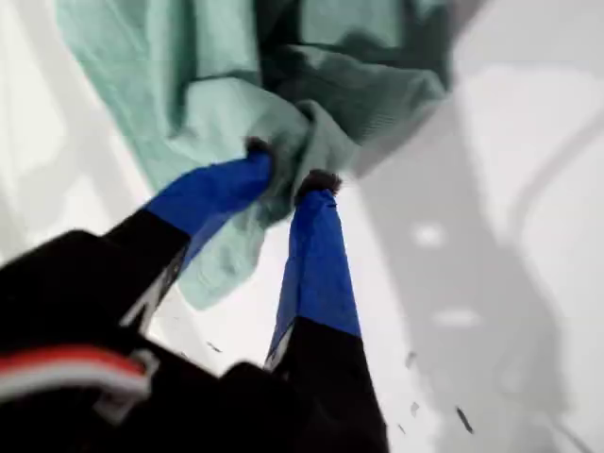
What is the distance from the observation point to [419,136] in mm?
186

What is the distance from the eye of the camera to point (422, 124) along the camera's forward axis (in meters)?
0.183
